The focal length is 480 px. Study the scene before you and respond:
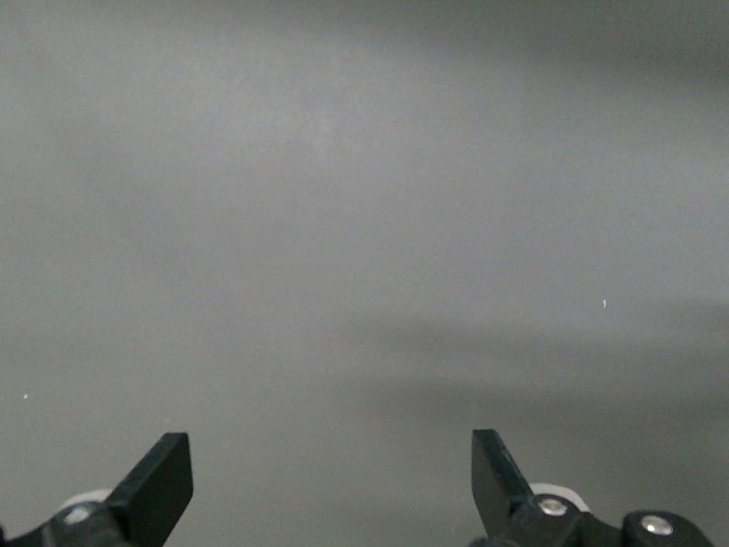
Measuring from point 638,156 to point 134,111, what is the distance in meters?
0.566

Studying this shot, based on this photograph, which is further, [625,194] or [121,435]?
[121,435]

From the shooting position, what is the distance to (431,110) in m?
0.532

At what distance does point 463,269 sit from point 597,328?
17.2 centimetres

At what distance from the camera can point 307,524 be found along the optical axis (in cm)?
61.4

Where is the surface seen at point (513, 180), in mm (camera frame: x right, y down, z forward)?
(166, -103, 539)

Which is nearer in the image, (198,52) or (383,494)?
(198,52)

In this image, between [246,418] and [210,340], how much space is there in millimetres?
108

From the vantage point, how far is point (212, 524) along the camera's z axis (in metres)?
0.622

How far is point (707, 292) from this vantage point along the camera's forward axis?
545 millimetres

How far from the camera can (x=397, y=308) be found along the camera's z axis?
56.7cm

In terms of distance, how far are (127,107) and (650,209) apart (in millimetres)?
601

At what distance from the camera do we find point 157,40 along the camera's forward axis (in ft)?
1.758

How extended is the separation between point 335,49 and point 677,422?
1.928ft

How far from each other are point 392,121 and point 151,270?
0.333m

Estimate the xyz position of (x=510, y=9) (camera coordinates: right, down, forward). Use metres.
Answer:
(0.155, -0.281, 0.513)

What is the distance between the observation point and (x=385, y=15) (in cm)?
52.0

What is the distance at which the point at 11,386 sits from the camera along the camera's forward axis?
0.606m

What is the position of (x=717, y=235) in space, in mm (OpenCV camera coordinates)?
(394, -42, 535)

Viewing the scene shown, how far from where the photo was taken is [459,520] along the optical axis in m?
0.603

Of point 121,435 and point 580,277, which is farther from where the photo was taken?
point 121,435
